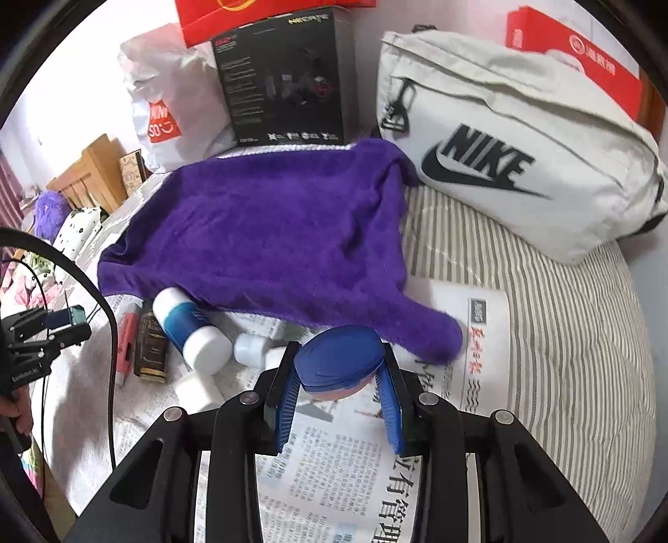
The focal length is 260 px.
Distance of the surface at x=527, y=158 from the lens? A rough figure will do.
About 17 cm.
Compared with the purple towel at x=271, y=234, is the newspaper at x=484, y=346 farther from the camera?
No.
Say the depth of the blue-lidded pink container at x=339, y=364. A rough figure will do.
About 9 cm.
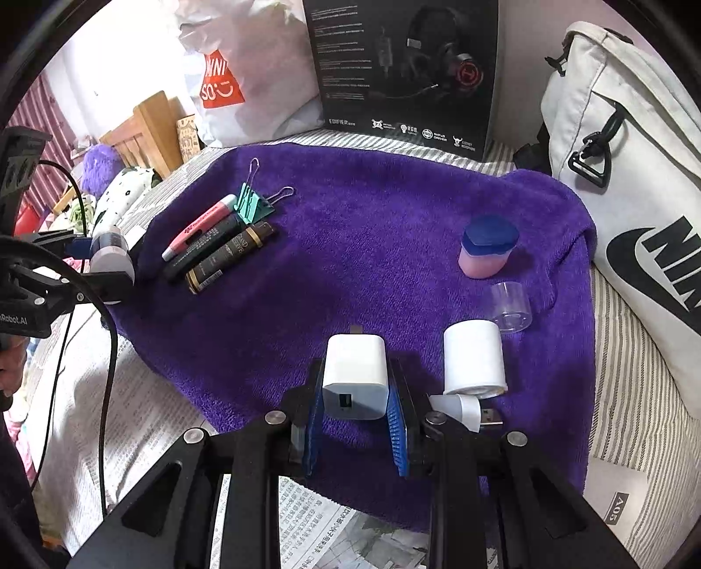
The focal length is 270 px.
Distance of the surface at x=338, y=469 from the lens? A rough figure will do.
About 10 cm.
Compared with the white USB charger at x=355, y=375, is the towel at x=373, y=228 farther from the camera?
Yes.
Say the depth of the white USB plug at x=466, y=409. A rough figure will do.
About 10 cm.
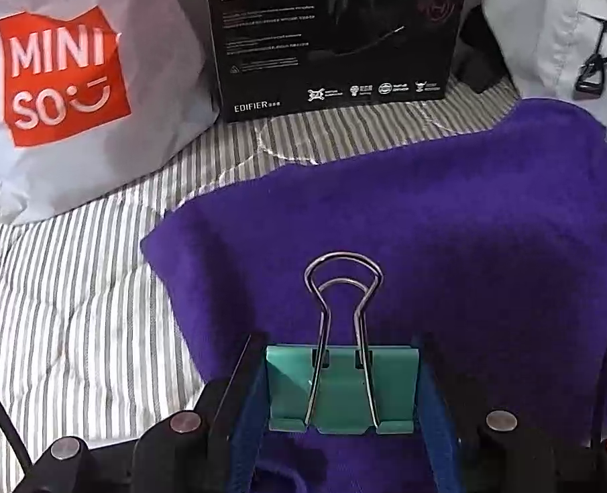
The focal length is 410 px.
Distance of the surface at x=541, y=147 from the lens? A rough figure will do.
About 28 cm.
Compared with the fuzzy purple towel at x=469, y=229, is the surface at x=108, y=102 farther from the camera?
No.
Say the depth of the surface at x=229, y=150. A rough figure will do.
About 33 cm.
